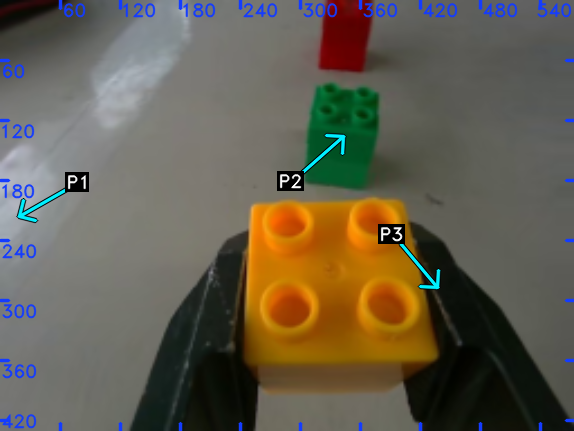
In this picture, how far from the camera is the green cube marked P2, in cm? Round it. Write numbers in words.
Sixteen centimetres
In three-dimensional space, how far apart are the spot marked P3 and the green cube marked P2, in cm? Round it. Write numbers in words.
Ten centimetres
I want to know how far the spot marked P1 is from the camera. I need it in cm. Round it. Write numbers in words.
Eighteen centimetres
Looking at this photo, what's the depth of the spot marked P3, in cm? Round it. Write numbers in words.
Seven centimetres
